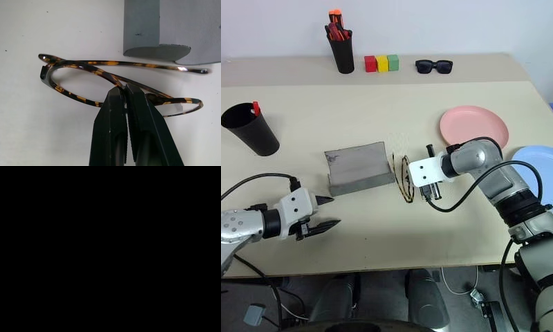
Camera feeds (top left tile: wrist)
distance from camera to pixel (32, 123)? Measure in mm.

Looks like 93mm.

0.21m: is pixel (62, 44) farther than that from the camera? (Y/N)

N.

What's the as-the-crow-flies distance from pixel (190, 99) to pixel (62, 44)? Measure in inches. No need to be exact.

Roughly 4in in a straight line.

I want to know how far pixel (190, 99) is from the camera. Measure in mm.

I'd say 108mm.

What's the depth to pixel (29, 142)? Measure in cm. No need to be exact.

I'd estimate 9cm.

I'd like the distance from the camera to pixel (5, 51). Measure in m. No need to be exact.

Close to 0.09m.

